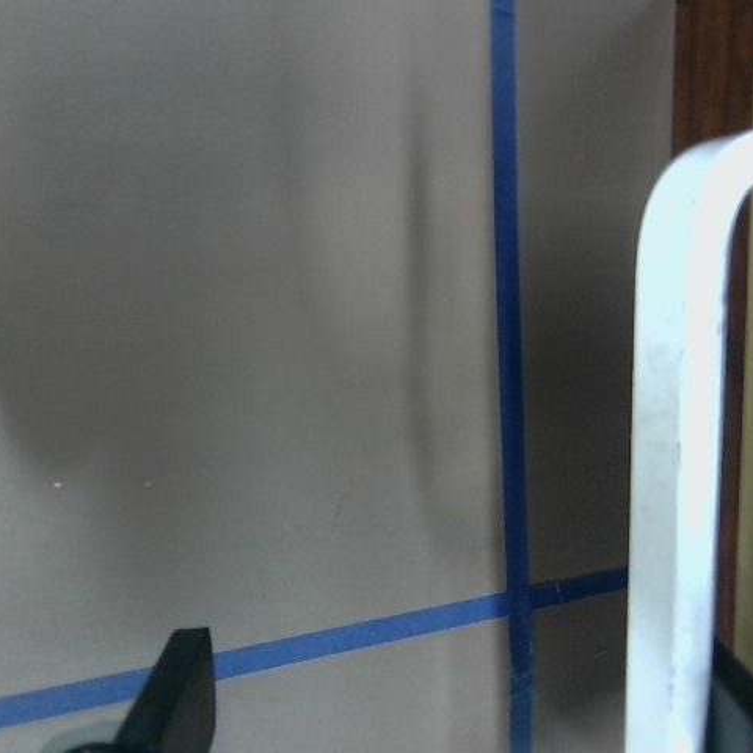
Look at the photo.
[request] Side of the pale handle at (673, 440) with respect to the end effector: left or right? Reply in plain English.
[reply] Should be right.
[request] wrist camera vertical offset from the tool axis to the pale handle at (673, 440)
Reply in plain English.
[reply] 50 mm up in the wrist view.
